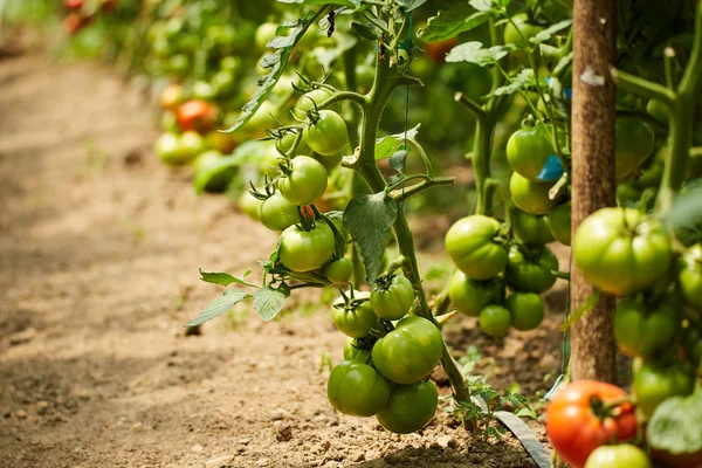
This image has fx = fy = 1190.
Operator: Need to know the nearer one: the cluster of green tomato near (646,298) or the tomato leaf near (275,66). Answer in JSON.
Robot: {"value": "cluster of green tomato"}
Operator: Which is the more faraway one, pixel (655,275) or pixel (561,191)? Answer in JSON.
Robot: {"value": "pixel (561,191)"}
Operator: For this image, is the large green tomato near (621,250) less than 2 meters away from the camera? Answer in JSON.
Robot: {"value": true}
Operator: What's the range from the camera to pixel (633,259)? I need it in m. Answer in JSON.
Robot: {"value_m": 0.962}
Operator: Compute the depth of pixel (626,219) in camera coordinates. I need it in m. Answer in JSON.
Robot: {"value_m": 0.980}
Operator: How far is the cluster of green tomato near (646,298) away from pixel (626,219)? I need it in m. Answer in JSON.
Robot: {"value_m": 0.070}
